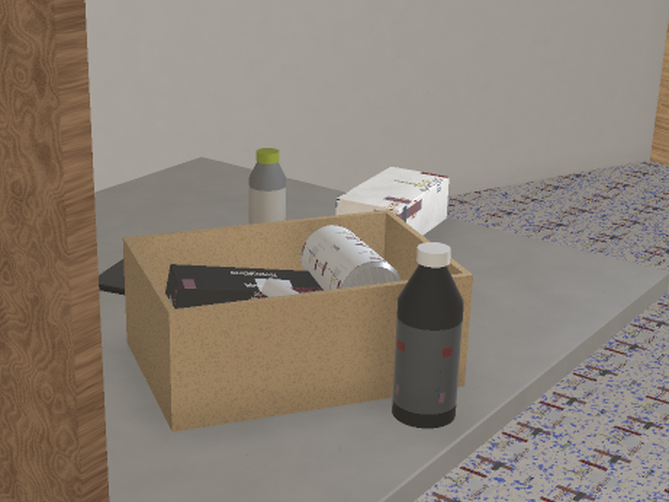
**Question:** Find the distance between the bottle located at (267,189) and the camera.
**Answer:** About 152 cm.

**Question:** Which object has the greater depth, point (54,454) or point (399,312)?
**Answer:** Point (399,312).

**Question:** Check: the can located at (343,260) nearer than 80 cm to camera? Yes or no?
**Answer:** No.

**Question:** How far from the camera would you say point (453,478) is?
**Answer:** About 274 cm.

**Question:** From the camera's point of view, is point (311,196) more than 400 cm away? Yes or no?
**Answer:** No.

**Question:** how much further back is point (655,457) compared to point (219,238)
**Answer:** About 162 cm.

